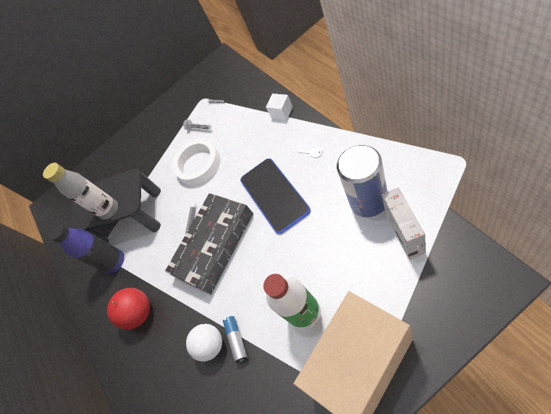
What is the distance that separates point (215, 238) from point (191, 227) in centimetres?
5.9

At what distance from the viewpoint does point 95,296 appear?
78.6 cm

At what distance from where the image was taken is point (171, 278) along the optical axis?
0.745m

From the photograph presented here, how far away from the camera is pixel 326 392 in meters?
0.480

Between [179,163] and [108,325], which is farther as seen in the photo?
[179,163]

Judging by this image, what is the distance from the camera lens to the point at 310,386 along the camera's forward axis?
489 millimetres

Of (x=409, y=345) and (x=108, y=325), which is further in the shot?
(x=108, y=325)

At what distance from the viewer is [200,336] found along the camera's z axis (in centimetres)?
61.4

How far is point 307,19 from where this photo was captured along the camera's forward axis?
231.3 cm

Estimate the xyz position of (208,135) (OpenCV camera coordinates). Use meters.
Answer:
(-0.148, -0.159, 0.888)

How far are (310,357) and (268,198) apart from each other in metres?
0.323

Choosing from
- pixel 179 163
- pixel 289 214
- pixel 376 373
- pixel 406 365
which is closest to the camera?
pixel 376 373

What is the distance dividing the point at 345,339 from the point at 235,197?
0.376 metres

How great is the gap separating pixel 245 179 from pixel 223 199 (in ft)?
0.223

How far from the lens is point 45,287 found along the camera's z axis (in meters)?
0.931

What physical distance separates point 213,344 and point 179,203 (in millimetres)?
320

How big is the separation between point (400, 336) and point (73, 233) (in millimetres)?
563

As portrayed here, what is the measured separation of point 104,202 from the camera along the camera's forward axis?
2.405 ft

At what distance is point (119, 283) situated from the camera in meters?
0.780

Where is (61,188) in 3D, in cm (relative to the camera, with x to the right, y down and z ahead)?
(-35.9, -3.2, 66.9)

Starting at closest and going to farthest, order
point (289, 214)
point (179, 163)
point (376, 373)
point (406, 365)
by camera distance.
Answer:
point (376, 373) < point (406, 365) < point (289, 214) < point (179, 163)

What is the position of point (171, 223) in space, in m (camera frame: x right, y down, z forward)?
(-0.209, 0.034, 0.806)
